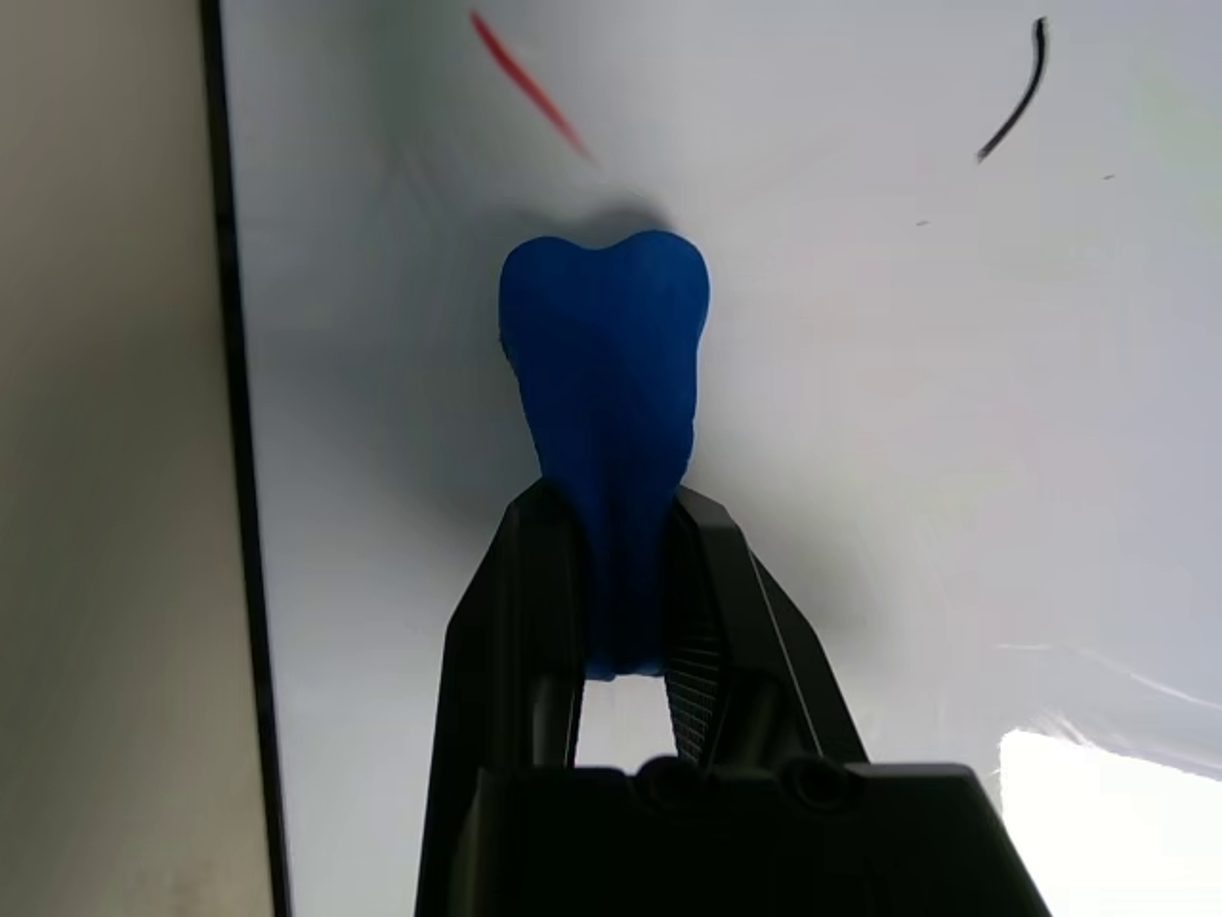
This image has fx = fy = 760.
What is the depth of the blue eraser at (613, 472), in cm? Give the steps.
Actual span ≈ 6.7 cm
Edges: (601, 249), (625, 673)
Span in pixels = √((625 - 601)² + (673 - 249)²) = 425 px
Depth = focal length × actual span / span in pixels = 760 × 6.7 / 425 = 12.0 cm
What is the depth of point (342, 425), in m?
0.151
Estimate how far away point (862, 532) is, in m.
0.149
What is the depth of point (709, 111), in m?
0.131
